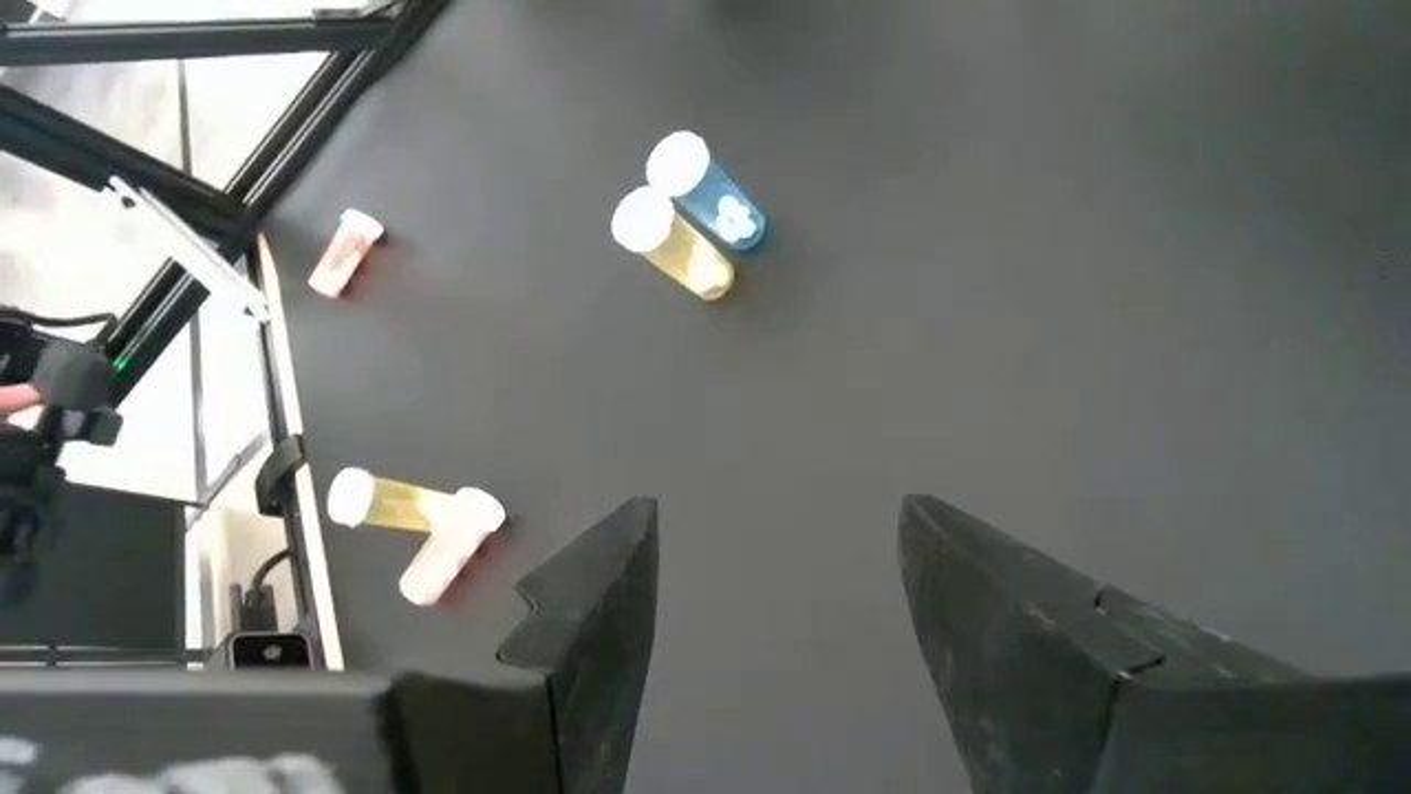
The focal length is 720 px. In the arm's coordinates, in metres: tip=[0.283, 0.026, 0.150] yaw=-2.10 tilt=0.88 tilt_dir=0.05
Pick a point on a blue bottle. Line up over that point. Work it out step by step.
Blue bottle: pixel (688, 175)
Going straight down, the gripper lands at: (1008, 593)
Gap right in the picture ≈ -0.087 m
Gap up in the picture ≈ 0.160 m
Picture right, in the arm's axes = (cos(yaw), sin(yaw)) = (cos(-2.10), sin(-2.10)) = (-0.505, -0.863)
Picture up, in the arm's axes = (-sin(yaw), cos(yaw)) = (0.863, -0.505)
Move = gap right * picture right + gap up * picture up = -0.087 * (-0.505, -0.863) + 0.160 * (0.863, -0.505) = (0.182, -0.006) m
New position = tip + move = (0.283, 0.026) + (0.182, -0.006) = (0.465, 0.020) m
Length of the move = sqrt(0.182^2 + (-0.006)^2) = 0.182 m
Already lined up (within 0.02 m)? 0.182 >= 0.02, so no
